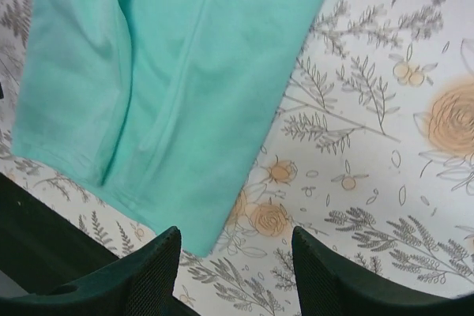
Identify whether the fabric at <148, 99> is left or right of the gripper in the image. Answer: Left for the fabric at <148, 99>.
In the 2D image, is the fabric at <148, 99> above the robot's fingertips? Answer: Yes.
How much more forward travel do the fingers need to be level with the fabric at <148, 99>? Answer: Looks like 0.14 metres.
